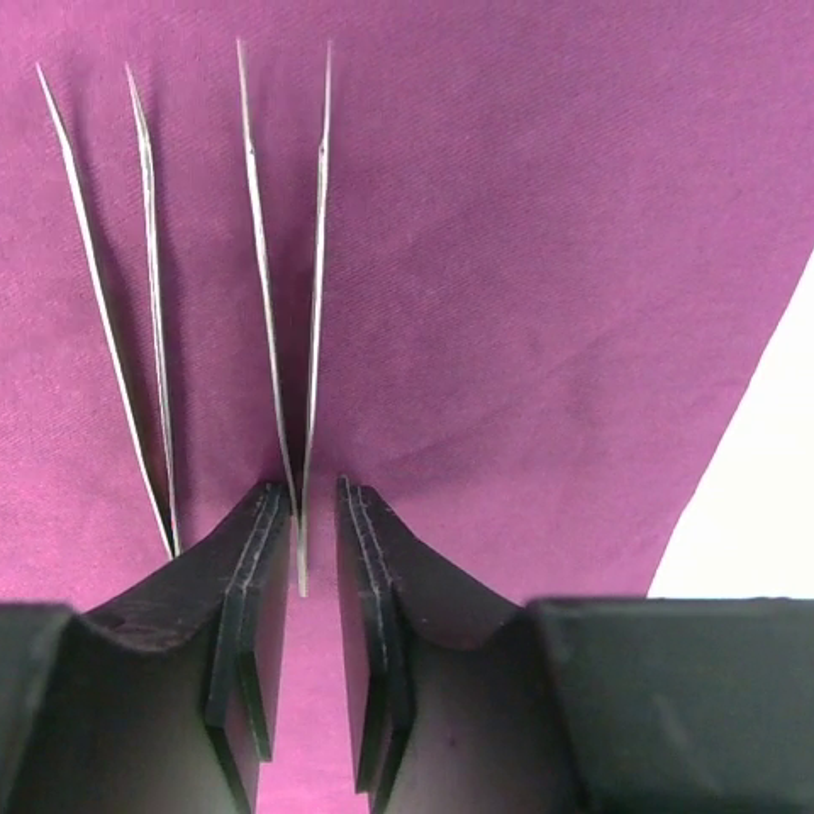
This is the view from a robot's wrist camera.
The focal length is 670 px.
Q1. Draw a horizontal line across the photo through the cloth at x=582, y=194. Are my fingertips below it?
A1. Yes.

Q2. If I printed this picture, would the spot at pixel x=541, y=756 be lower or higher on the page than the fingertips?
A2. In the picture, the spot at pixel x=541, y=756 appears lower than the fingertips.

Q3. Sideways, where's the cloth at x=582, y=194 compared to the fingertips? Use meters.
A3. About 0.048 m right.

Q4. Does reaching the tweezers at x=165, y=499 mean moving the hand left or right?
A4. Left.

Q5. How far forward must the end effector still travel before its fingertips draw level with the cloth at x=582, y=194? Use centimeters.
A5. 1.7 cm ahead.

